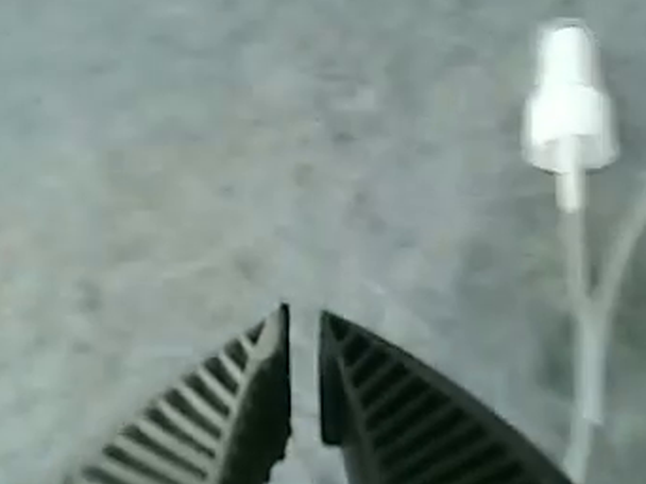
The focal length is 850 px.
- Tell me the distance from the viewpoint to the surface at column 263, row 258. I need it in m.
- The surface at column 263, row 258 appears at a camera distance of 0.284 meters.
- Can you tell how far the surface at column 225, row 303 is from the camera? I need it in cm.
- Relative to the camera, the surface at column 225, row 303 sits at a depth of 28.5 centimeters.
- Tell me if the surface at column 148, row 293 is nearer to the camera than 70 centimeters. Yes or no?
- Yes.
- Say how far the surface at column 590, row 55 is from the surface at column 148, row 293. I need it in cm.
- The distance separating the surface at column 590, row 55 and the surface at column 148, row 293 is roughly 16.8 centimeters.
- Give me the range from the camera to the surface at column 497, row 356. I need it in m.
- From the viewpoint of this photo, the surface at column 497, row 356 is 0.239 meters away.
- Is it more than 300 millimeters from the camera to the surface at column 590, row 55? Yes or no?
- No.
